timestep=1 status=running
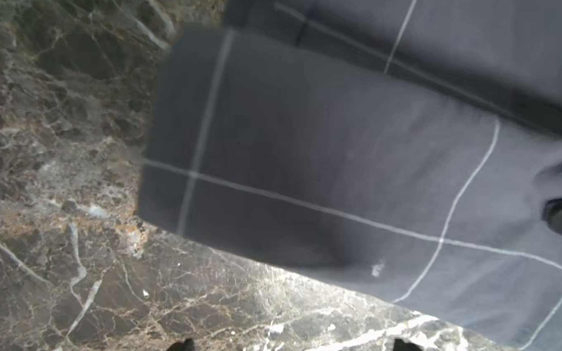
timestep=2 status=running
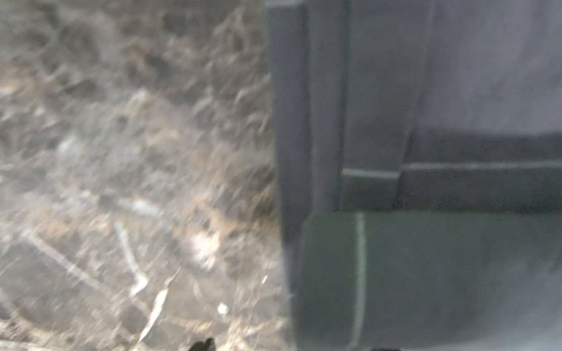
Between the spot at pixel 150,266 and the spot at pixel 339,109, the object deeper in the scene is the spot at pixel 150,266.
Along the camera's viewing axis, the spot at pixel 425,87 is 6 cm out.
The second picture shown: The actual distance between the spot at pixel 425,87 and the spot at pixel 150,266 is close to 11 cm.
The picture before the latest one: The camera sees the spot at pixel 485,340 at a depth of 17 cm.
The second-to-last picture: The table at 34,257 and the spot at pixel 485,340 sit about 28 cm from each other.
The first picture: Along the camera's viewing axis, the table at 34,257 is 16 cm out.
